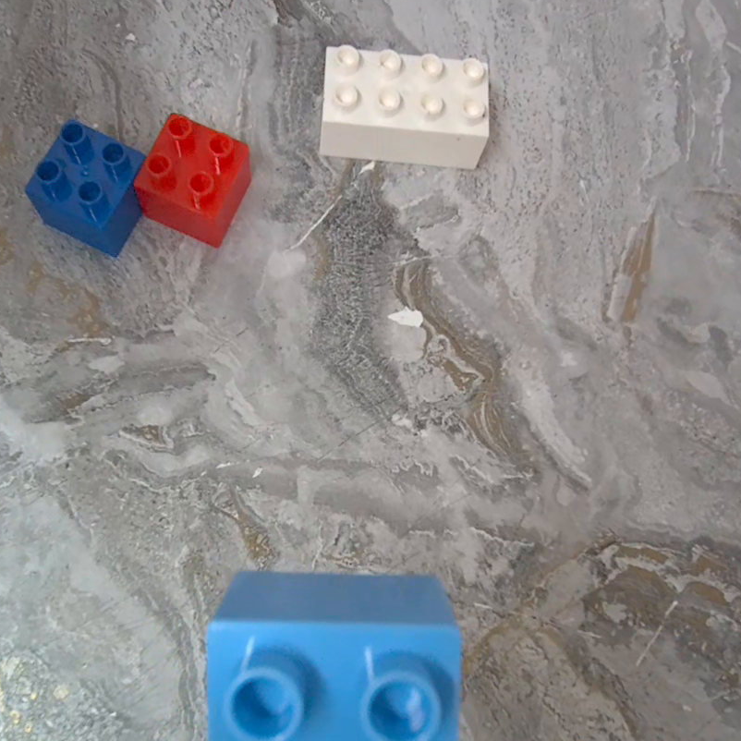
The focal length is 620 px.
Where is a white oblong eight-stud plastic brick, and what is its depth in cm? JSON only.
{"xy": [429, 92], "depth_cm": 23.8}
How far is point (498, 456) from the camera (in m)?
0.228
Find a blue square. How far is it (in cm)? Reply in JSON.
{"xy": [336, 655], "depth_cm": 8.0}
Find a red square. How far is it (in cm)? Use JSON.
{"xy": [195, 177], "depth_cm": 22.2}
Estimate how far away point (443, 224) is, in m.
0.249
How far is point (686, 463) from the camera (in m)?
0.233
